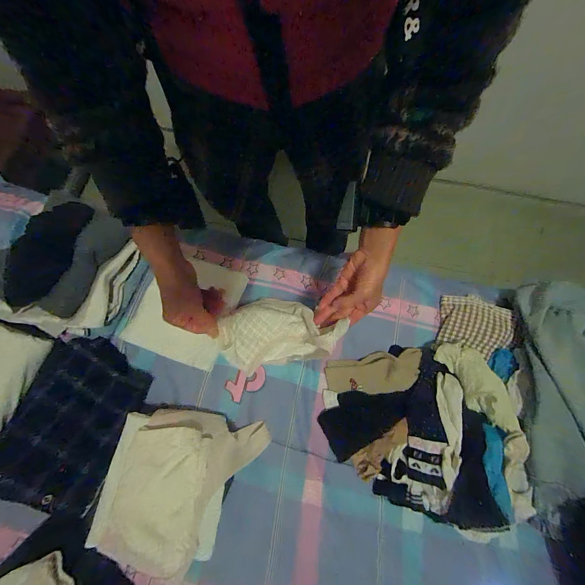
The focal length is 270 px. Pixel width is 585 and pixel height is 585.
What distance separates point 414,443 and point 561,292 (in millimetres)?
451

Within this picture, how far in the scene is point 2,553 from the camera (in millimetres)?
459

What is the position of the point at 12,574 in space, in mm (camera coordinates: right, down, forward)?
(-423, 426, 407)

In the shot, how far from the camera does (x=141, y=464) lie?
1.464ft

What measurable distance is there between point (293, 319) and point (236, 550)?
0.434m

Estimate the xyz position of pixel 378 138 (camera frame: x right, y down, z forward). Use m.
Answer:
(0.102, -0.184, 0.321)

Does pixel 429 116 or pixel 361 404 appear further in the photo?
pixel 361 404

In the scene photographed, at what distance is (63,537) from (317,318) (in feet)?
1.794

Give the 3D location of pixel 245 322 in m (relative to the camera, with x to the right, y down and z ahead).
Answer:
(-0.076, 0.048, 0.433)

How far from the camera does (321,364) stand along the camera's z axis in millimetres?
590

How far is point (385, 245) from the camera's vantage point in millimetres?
368

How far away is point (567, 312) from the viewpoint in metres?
0.547

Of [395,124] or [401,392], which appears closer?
[395,124]

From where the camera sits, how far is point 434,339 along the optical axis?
0.609 m

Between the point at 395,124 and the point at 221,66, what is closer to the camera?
the point at 395,124

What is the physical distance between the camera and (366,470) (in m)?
0.520

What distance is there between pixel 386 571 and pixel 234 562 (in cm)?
27.7

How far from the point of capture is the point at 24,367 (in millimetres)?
497

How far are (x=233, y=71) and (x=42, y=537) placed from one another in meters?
0.774

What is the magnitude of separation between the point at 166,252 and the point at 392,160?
0.314 meters

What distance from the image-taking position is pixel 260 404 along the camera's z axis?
56.3 cm

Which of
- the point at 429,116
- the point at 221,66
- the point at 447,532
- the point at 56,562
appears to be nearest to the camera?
the point at 429,116

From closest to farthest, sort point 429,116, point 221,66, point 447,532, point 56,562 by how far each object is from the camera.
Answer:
point 429,116
point 221,66
point 56,562
point 447,532
